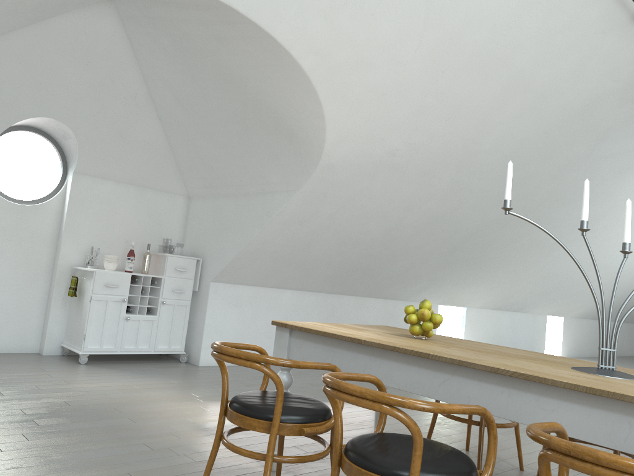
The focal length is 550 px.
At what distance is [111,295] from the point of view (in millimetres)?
5470

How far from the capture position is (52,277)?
565 centimetres

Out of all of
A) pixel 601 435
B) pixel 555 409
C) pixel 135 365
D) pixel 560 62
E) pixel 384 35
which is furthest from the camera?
pixel 135 365

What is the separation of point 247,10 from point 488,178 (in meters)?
3.68

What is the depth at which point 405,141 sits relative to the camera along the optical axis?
506cm

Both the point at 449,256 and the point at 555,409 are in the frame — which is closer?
the point at 555,409

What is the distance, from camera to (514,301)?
10172 millimetres

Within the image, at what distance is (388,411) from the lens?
5.44 feet

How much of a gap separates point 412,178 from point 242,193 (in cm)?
179

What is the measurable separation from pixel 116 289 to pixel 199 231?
121 centimetres

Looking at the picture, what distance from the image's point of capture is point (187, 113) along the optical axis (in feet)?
17.4

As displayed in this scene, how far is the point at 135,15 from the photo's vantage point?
4493mm

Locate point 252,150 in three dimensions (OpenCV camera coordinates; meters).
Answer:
(-0.62, -0.68, 5.28)

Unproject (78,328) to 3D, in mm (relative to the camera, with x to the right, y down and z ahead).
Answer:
(-2351, 1052, 5419)

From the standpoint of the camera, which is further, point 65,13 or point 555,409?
point 65,13

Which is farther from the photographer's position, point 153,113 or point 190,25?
point 153,113

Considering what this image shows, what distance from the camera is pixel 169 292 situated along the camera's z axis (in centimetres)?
589

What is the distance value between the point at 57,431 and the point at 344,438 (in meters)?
1.82

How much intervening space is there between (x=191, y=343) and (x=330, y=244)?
6.23 ft

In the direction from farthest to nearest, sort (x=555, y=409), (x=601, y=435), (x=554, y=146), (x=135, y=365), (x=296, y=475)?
(x=554, y=146), (x=135, y=365), (x=296, y=475), (x=555, y=409), (x=601, y=435)

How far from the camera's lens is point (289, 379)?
2999mm

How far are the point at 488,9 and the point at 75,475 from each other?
13.0 feet

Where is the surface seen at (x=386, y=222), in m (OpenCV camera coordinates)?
(0.78, 0.01, 6.18)
